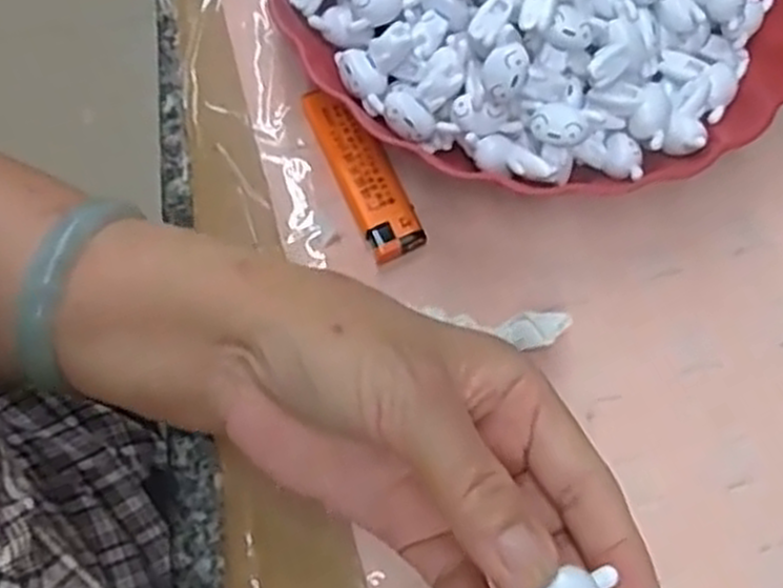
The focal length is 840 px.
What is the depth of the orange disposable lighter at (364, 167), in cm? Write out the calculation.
Endpoints: (318, 90), (405, 255)
Physical span ≈ 7.9 cm
Span in the image = √((405 − 318)² + (255 − 90)²) = 187 px
Distance from the camera = focal length × physical span ÷ span in the image = 840 × 7.9 ÷ 187 = 35.5 cm
